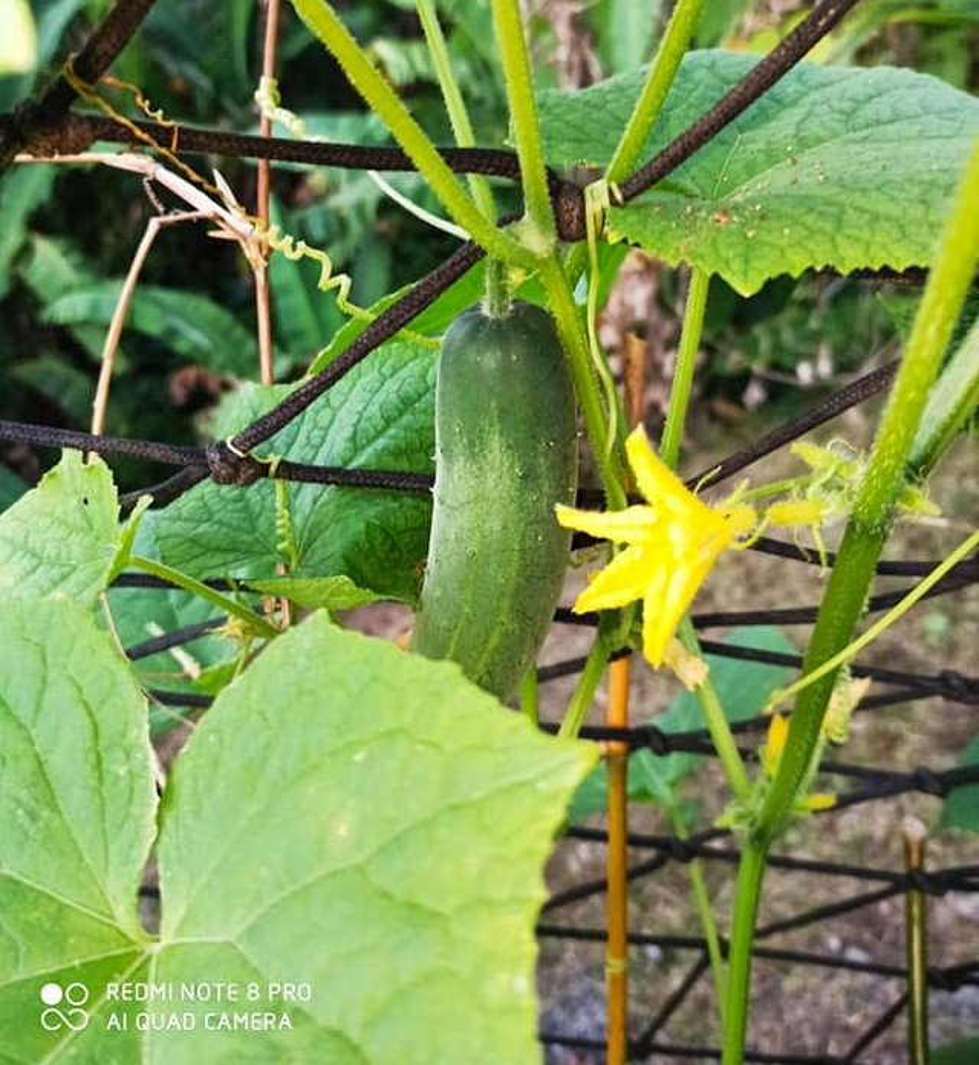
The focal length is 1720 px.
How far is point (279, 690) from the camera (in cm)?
40.9
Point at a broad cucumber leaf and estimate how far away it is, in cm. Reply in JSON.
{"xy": [323, 513], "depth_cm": 57.2}
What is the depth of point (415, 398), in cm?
58.5
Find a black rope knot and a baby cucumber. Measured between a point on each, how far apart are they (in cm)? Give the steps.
Black rope knot: at (568, 210), depth ~ 46.3 cm
Baby cucumber: at (499, 495), depth ~ 48.4 cm
Gap across the image ~ 7.8 cm
Depth gap = 48.4 - 46.3 = 2.1 cm
Distance = sqrt(gap across the image**2 + depth gap**2) = sqrt(7.8**2 + 2.1**2) = 8.1 cm
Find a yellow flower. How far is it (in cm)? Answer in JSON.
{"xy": [655, 547], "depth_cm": 42.8}
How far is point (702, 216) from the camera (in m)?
0.465
